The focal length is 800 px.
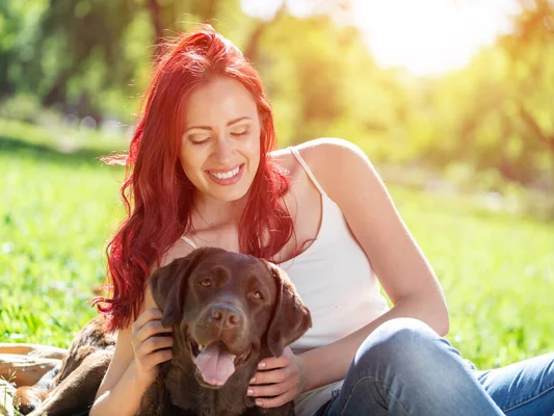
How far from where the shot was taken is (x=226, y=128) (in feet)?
12.6

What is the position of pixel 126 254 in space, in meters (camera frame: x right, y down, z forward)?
(-0.73, 0.22, 3.89)

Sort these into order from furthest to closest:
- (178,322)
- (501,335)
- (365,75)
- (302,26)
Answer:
(365,75) → (302,26) → (501,335) → (178,322)

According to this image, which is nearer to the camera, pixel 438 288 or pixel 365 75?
pixel 438 288

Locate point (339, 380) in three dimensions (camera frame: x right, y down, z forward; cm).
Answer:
(30, 83, 387)

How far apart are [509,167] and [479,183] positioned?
7580mm

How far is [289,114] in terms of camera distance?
46156 mm

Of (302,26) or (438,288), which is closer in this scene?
(438,288)

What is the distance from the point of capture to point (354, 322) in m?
4.08

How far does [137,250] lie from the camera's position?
12.7 ft

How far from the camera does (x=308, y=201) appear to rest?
14.2ft

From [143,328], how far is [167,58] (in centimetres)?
140

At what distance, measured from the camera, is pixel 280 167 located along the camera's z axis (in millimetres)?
4270

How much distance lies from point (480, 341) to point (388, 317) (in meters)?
3.86

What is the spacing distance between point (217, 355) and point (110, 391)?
0.66 metres

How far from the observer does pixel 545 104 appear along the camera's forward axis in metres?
34.3

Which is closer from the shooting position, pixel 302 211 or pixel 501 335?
pixel 302 211

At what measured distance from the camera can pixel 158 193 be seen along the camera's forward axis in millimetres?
4051

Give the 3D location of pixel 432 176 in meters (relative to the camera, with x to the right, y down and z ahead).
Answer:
(13.14, -2.67, 67.43)

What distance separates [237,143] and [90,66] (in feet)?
94.7

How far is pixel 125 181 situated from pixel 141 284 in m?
0.72

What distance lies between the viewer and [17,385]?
4708 millimetres

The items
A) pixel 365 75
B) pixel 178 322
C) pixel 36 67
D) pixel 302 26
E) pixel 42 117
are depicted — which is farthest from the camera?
pixel 42 117
